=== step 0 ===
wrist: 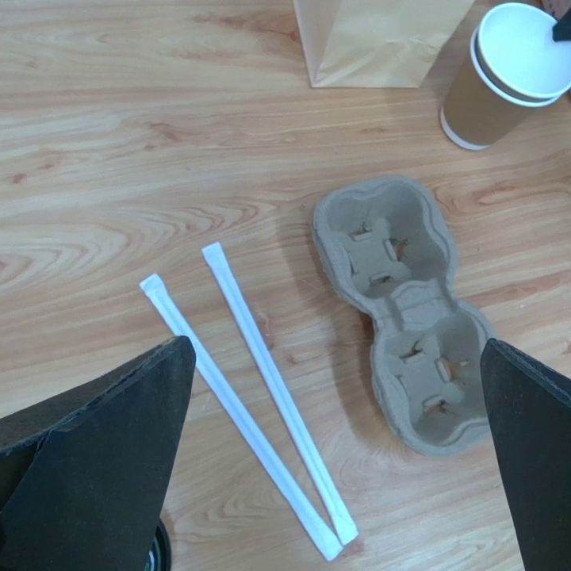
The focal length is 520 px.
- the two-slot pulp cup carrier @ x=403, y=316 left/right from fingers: Right 4.6 centimeters.
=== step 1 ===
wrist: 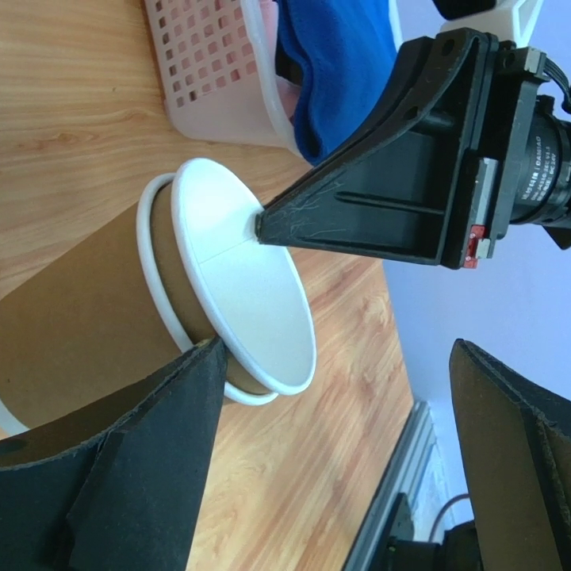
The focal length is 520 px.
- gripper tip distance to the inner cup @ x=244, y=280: 5.7 centimeters.
